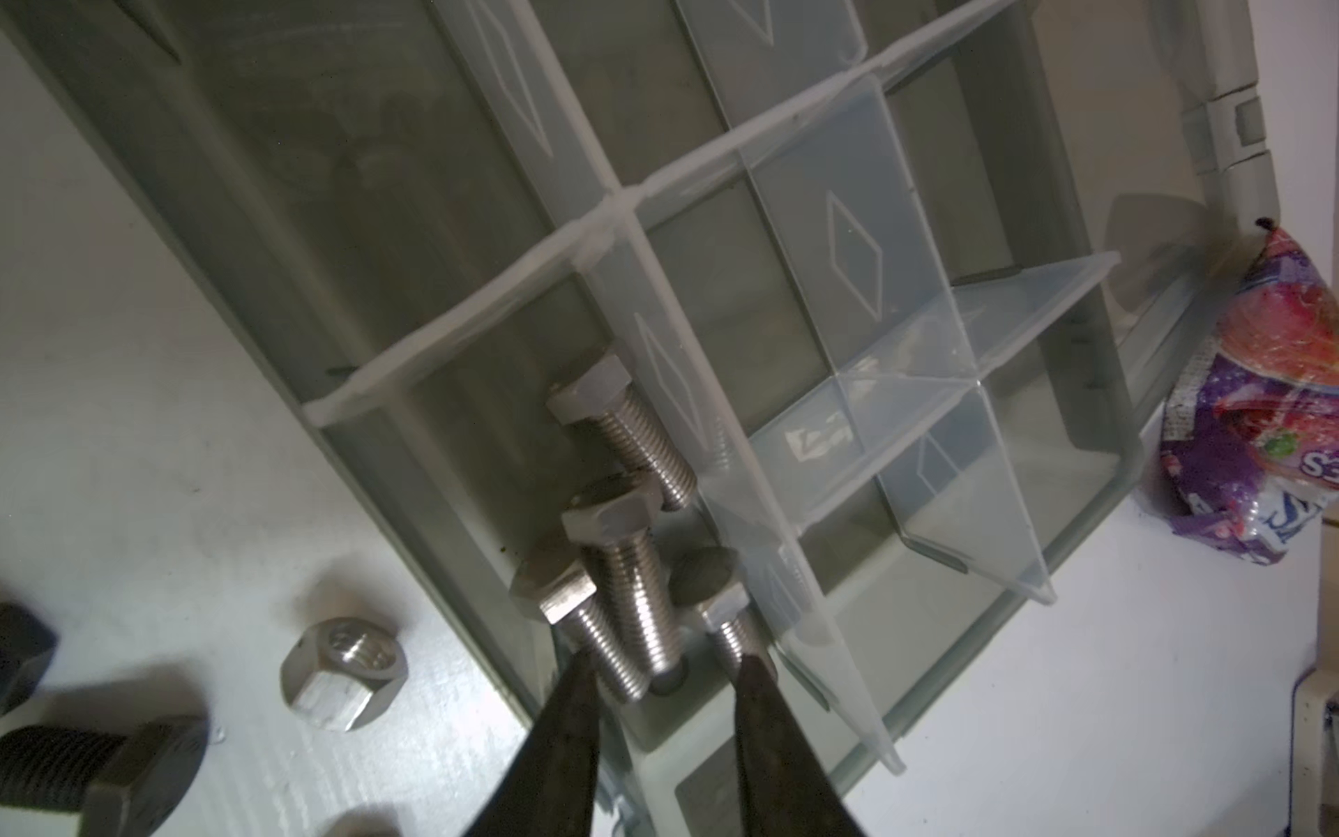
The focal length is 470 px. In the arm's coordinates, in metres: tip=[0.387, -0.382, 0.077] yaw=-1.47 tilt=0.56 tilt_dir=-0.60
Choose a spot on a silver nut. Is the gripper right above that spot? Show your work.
Silver nut: at (346, 669)
Spot straight below the gripper: (615, 611)
Offset right in the picture ~ -0.063 m
Offset up in the picture ~ -0.005 m
Picture right, in the arm's axes = (cos(yaw), sin(yaw)) = (cos(-1.47), sin(-1.47)) = (0.101, -0.995)
Picture up, in the arm's axes = (-sin(yaw), cos(yaw)) = (0.995, 0.101)
Move = offset right * picture right + offset up * picture up = -0.063 * (0.101, -0.995) + (-0.005) * (0.995, 0.101) = (-0.011, 0.062) m
Goal = tip + move = (0.387, -0.382) + (-0.011, 0.062) = (0.376, -0.320) m
Distance to move = sqrt((-0.011)**2 + 0.062**2) = 0.063 m
Lined up (within 0.02 m)? 0.063 >= 0.02, so no
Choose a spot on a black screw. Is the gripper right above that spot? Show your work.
Black screw: at (118, 780)
Spot straight below the gripper: (615, 611)
Offset right in the picture ~ -0.105 m
Offset up in the picture ~ -0.020 m
Picture right, in the arm's axes = (cos(yaw), sin(yaw)) = (cos(-1.47), sin(-1.47)) = (0.101, -0.995)
Picture up, in the arm's axes = (-sin(yaw), cos(yaw)) = (0.995, 0.101)
Move = offset right * picture right + offset up * picture up = -0.105 * (0.101, -0.995) + (-0.020) * (0.995, 0.101) = (-0.031, 0.102) m
Goal = tip + move = (0.387, -0.382) + (-0.031, 0.102) = (0.356, -0.280) m
Distance to move = sqrt((-0.031)**2 + 0.102**2) = 0.107 m
Lined up (within 0.02 m)? 0.107 >= 0.02, so no
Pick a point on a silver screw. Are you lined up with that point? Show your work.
Silver screw: at (602, 399)
Spot straight below the gripper: (615, 611)
Offset right in the picture ~ -0.005 m
Offset up in the picture ~ 0.055 m
Picture right, in the arm's axes = (cos(yaw), sin(yaw)) = (cos(-1.47), sin(-1.47)) = (0.101, -0.995)
Picture up, in the arm's axes = (-sin(yaw), cos(yaw)) = (0.995, 0.101)
Move = offset right * picture right + offset up * picture up = -0.005 * (0.101, -0.995) + 0.055 * (0.995, 0.101) = (0.054, 0.011) m
Goal = tip + move = (0.387, -0.382) + (0.054, 0.011) = (0.441, -0.371) m
Distance to move = sqrt(0.054**2 + 0.011**2) = 0.055 m
Lined up (within 0.02 m)? 0.055 >= 0.02, so no
